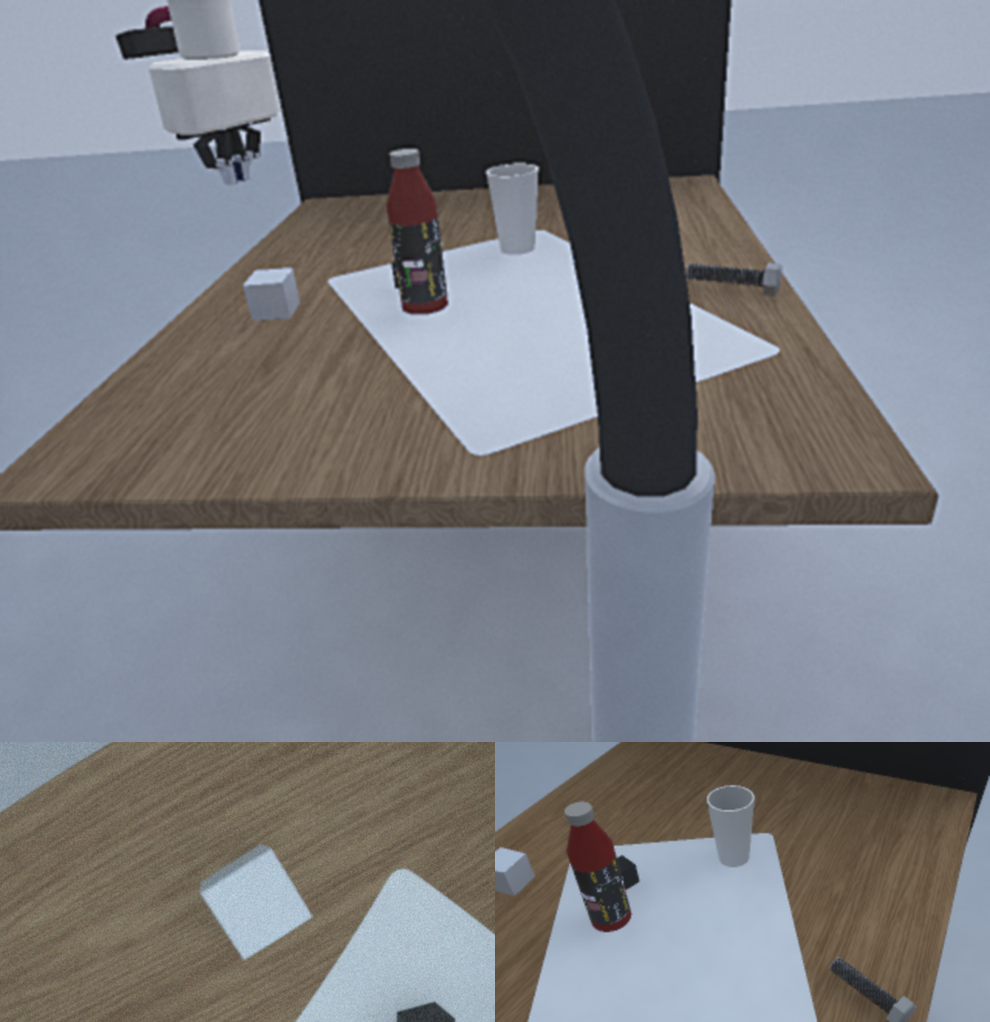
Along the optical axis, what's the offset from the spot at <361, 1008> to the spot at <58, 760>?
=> 520 mm
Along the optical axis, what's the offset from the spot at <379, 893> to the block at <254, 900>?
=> -55 mm
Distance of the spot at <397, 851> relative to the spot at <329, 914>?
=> 65 mm
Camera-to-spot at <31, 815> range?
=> 272 mm
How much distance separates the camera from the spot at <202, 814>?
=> 283 mm
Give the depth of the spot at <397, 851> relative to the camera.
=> 299 mm
